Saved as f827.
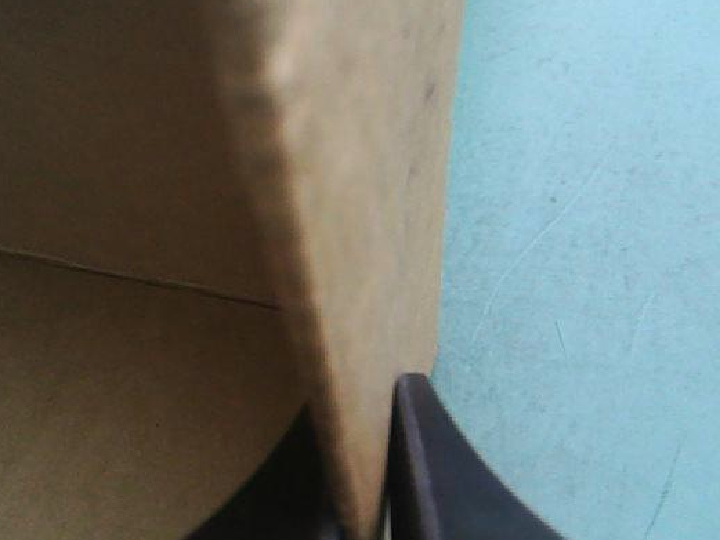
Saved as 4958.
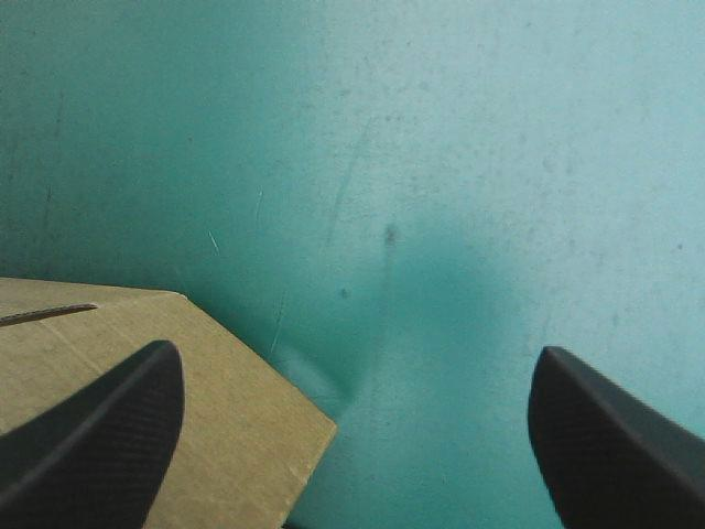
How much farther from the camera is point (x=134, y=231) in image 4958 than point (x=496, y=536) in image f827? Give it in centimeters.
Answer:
22.6 centimeters.
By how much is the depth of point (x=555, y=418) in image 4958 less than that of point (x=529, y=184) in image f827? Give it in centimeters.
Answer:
15.5 centimeters.
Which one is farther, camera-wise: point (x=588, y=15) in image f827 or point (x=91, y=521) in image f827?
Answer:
Point (x=588, y=15) in image f827.
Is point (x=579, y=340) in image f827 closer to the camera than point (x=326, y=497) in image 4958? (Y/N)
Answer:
Y.
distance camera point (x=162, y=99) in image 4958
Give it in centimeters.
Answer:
About 29.5 centimeters.
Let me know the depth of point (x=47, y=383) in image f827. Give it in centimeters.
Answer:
About 21.6 centimeters.
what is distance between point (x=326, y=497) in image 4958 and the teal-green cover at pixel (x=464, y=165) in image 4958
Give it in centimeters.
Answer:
About 18.3 centimeters.
